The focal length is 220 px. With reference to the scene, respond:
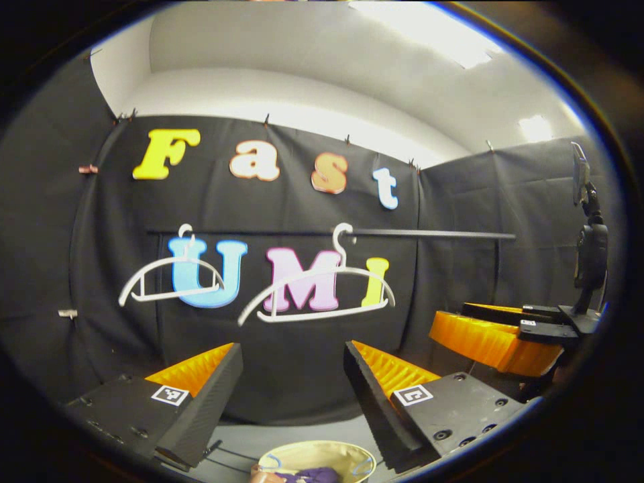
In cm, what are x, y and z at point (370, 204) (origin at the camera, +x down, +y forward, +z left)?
(-22.9, 114.0, -27.0)

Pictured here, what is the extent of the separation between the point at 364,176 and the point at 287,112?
2.924ft

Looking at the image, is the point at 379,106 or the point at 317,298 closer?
the point at 317,298

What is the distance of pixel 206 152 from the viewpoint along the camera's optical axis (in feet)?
2.605

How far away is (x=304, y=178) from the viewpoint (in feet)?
3.300

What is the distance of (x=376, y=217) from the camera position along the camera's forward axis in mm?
1139

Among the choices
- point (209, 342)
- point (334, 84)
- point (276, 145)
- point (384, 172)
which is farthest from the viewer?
point (334, 84)

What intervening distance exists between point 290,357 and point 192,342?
1.465 ft

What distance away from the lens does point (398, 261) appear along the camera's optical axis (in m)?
1.138

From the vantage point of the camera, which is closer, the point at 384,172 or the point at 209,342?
the point at 209,342

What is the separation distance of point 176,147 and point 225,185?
34.6 cm

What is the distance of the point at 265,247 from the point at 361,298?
0.562 meters

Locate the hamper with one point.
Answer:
(316, 451)

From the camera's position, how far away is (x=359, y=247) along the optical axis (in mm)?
1065

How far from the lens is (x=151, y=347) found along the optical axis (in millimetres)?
606

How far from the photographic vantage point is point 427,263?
115.4cm

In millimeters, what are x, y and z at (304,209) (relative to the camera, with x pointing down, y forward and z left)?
(-166, 973, 77)

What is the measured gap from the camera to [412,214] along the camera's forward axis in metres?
1.247
